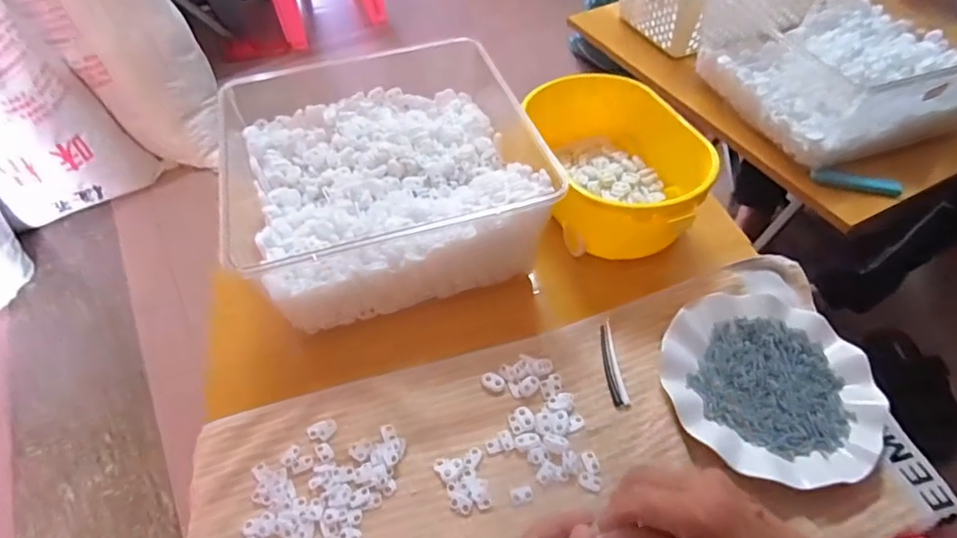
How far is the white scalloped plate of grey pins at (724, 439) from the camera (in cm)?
48.9
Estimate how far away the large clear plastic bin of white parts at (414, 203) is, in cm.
58.3
